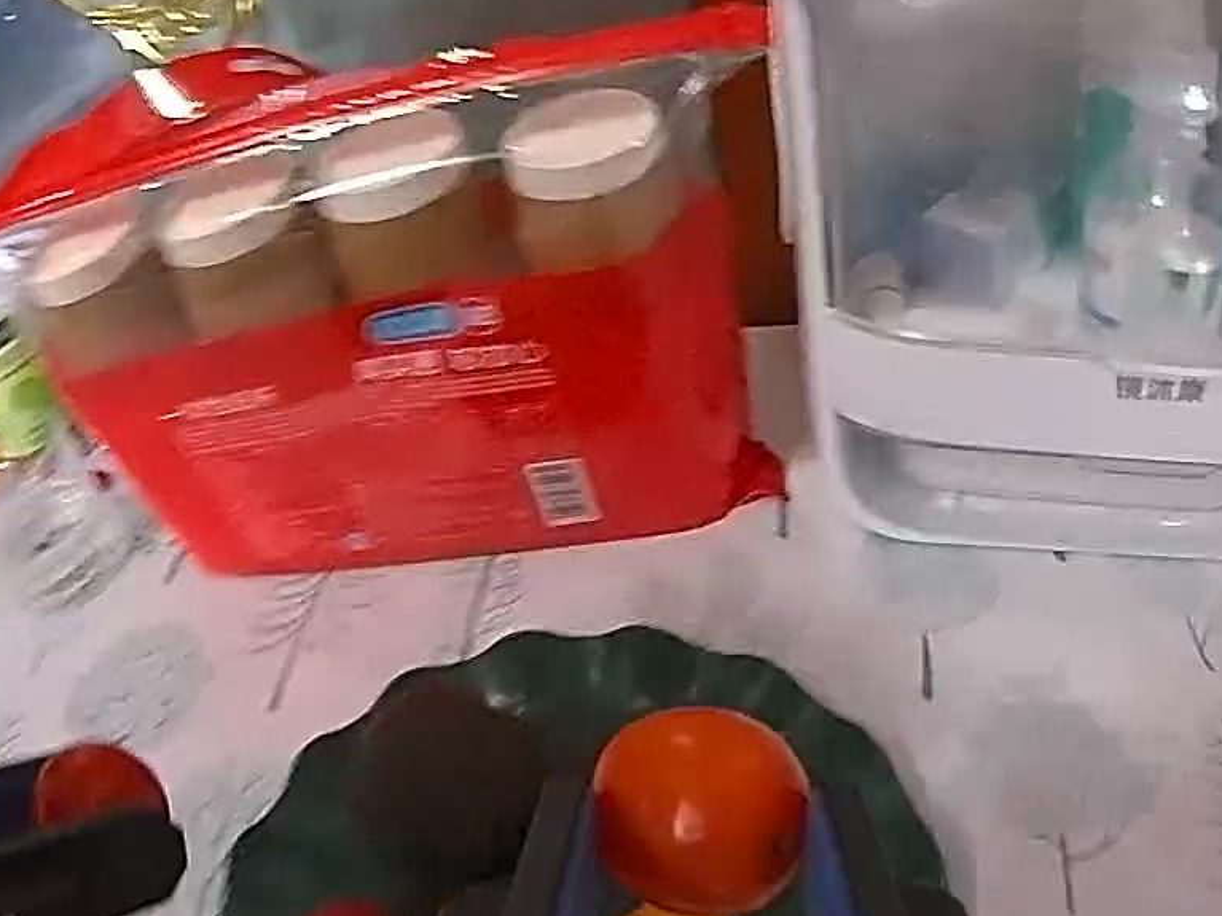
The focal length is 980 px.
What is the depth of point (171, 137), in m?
0.296
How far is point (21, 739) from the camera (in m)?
0.389
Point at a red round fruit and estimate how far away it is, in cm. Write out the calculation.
Position in the image: (700, 797)
Edge pixels: (688, 912), (708, 707)
Apparent span = √((708 − 688)² + (912 − 707)²) = 206 px
Physical span ≈ 2.7 cm
Depth = focal length × physical span / apparent span = 980 × 2.7 / 206 = 12.8 cm
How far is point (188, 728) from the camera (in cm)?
38.4
